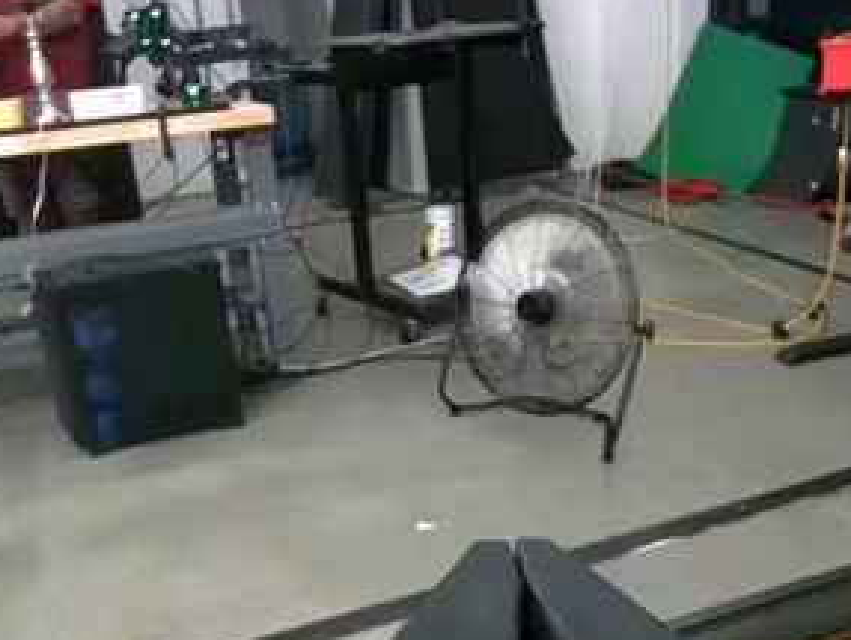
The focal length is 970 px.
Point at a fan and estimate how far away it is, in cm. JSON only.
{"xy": [548, 328], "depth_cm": 232.8}
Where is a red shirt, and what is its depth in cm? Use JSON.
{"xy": [66, 61], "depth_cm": 272.1}
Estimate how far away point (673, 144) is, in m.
4.688
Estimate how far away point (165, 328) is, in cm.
248.7
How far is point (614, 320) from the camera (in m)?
2.234
